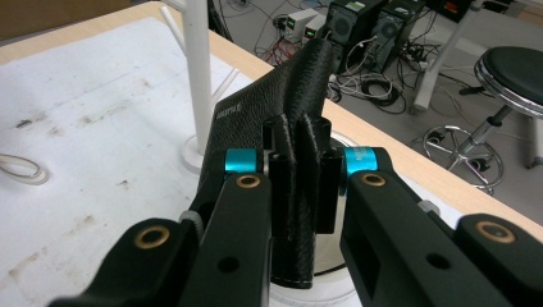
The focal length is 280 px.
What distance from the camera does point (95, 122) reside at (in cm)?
36.5

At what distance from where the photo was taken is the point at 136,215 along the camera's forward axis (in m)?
0.29

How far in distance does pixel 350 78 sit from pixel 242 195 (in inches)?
63.08

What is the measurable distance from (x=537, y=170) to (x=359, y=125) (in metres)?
1.37

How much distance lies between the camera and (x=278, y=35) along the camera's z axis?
1.78 metres

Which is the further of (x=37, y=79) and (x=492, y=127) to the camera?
(x=492, y=127)

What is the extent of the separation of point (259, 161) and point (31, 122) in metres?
0.40

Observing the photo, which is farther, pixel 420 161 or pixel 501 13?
pixel 501 13

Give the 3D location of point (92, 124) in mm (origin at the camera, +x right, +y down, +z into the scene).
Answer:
(-233, -37, 362)

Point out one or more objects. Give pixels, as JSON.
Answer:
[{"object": "wallet", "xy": [282, 109]}]

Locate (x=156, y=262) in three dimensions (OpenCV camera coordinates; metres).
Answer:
(-0.021, 0.021, 0.052)

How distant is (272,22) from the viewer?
186.1cm

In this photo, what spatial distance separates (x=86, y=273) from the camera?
253 millimetres

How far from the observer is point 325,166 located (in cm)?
8.8

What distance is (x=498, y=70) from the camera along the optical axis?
0.80 m

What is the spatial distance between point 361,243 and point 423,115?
1565 mm

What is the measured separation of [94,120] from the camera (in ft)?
1.20

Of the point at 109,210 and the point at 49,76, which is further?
the point at 49,76
